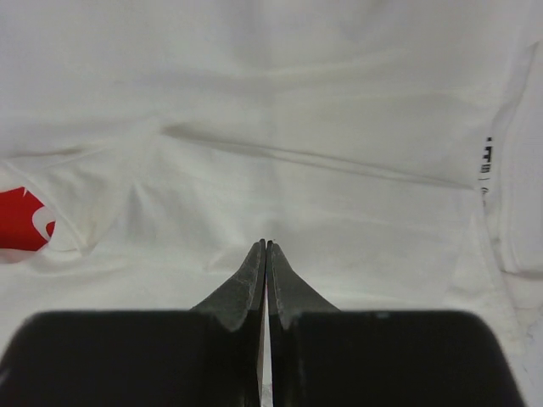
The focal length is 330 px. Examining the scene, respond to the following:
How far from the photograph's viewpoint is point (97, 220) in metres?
0.187

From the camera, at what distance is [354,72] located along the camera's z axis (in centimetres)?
17.1

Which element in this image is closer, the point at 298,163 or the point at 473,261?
the point at 298,163

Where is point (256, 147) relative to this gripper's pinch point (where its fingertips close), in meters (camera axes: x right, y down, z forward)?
(-0.005, -0.052, 0.031)

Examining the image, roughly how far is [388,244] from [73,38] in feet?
0.665

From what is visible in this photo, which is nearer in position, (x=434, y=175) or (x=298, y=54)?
(x=298, y=54)

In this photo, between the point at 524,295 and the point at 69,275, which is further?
the point at 524,295

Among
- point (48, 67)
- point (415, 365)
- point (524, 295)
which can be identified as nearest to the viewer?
point (415, 365)

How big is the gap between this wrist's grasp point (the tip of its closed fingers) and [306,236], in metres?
0.054

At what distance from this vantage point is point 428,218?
0.199 meters

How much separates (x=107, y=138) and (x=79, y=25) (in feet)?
0.178

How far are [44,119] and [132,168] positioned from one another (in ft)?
0.162

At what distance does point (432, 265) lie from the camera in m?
0.210

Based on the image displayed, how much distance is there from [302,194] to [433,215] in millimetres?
81

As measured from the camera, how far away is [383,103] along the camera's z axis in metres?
0.177

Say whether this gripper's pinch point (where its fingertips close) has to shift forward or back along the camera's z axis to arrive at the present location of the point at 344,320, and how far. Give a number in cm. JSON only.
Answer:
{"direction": "back", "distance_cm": 11.6}

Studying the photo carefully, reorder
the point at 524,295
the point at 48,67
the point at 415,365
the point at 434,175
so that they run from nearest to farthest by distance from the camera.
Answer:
the point at 415,365, the point at 48,67, the point at 434,175, the point at 524,295

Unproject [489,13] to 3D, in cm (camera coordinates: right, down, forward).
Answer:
(11.2, -9.6, 16.6)

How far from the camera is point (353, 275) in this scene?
20.8 centimetres

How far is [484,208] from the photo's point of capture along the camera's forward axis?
7.85 inches

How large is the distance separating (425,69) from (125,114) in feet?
0.520

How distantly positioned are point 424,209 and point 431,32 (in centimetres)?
9.6

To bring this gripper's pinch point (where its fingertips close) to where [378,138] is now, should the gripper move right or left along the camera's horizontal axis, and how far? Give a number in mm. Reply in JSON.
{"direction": "right", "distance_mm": 62}

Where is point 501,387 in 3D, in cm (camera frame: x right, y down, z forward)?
(2.1, 1.6, 2.9)

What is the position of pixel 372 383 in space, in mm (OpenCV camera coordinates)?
(9, 16, 30)

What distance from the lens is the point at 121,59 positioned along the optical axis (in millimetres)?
163

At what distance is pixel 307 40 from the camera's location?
0.165 metres
